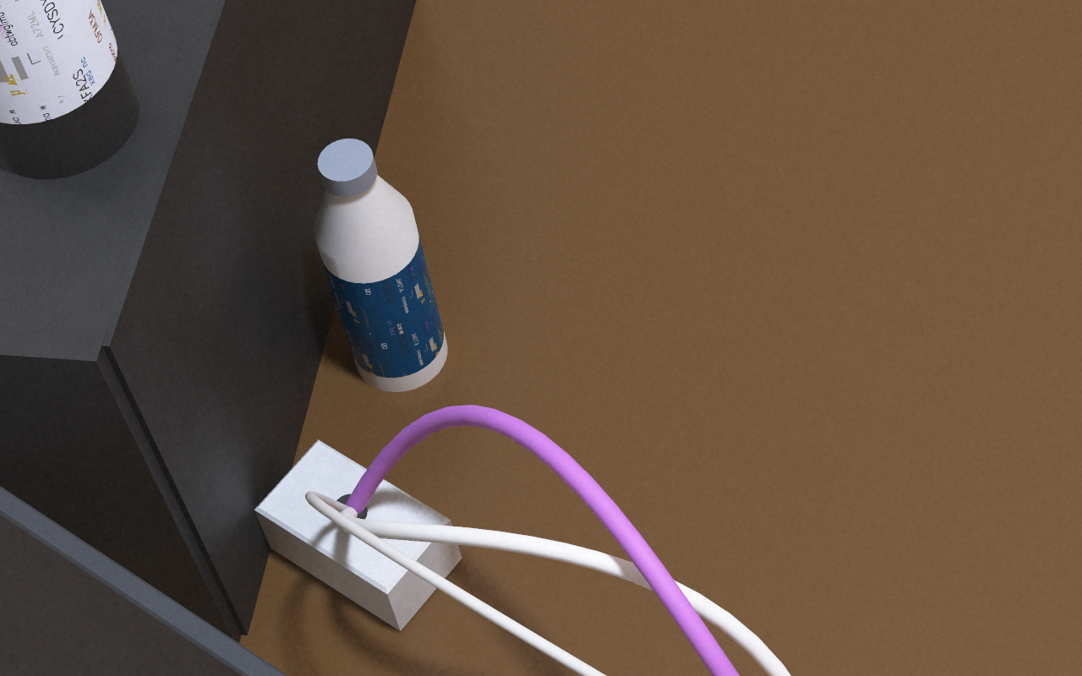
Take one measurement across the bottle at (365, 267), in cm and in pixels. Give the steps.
Actual size ≈ 5.4 cm
Opposite edges: (328, 277), (423, 252)
Apparent size = √((423 − 328)² + (277 − 252)²) = 98 px
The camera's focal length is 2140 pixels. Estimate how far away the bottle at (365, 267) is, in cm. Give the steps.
Distance from the camera = focal length × actual size ÷ apparent size = 2140 × 5.4 ÷ 98 = 117.9 cm
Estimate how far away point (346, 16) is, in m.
1.297
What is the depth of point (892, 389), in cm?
122.9
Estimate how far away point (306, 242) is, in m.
1.246
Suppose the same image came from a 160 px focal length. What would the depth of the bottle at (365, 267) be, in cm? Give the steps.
Distance from the camera = focal length × actual size ÷ apparent size = 160 × 5.4 ÷ 98 = 8.8 cm
